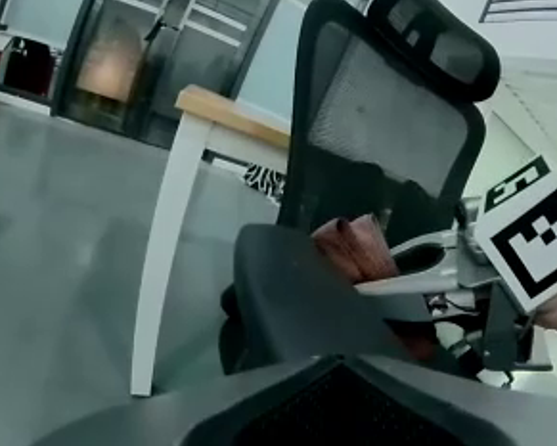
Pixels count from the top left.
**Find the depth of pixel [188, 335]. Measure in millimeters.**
974 millimeters

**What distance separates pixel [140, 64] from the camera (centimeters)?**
250.3 centimeters

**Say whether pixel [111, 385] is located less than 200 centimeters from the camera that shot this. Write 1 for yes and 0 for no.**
1

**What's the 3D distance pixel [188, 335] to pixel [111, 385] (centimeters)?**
30.7 centimeters

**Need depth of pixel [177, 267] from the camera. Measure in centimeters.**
130.0 centimeters

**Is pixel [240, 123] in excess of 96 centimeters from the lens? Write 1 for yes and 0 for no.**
0

